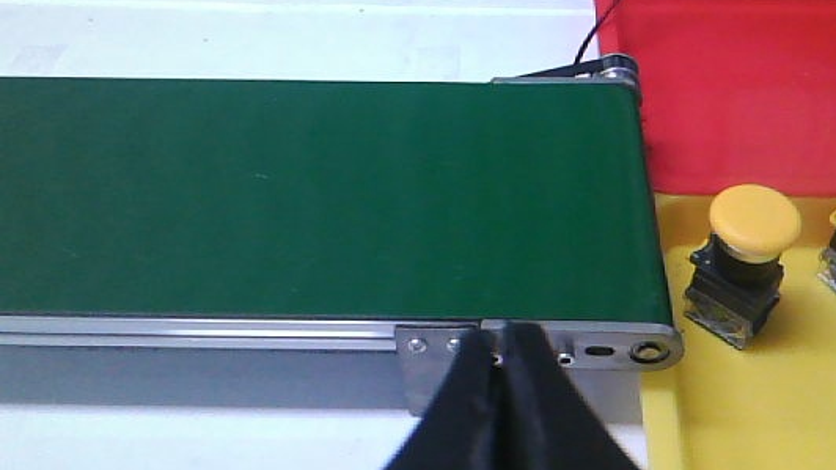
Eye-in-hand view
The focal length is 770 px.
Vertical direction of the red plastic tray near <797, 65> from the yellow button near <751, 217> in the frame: up
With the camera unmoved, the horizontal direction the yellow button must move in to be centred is left.
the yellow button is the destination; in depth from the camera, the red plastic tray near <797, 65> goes closer
